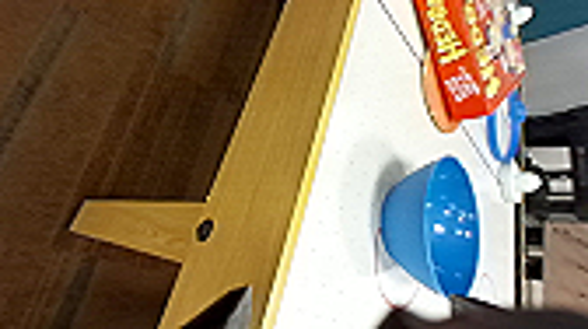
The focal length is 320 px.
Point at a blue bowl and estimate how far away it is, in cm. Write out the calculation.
Position in the image: (414, 211)
Edge pixels: (430, 166), (430, 285)
Apparent size = 285 - 166 = 119 px
Actual size ≈ 11.6 cm
Depth = focal length * actual size / apparent size = 320 * 11.6 / 119 = 31.2 cm
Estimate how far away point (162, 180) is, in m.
0.958
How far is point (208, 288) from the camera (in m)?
0.282
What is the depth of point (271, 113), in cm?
34.9
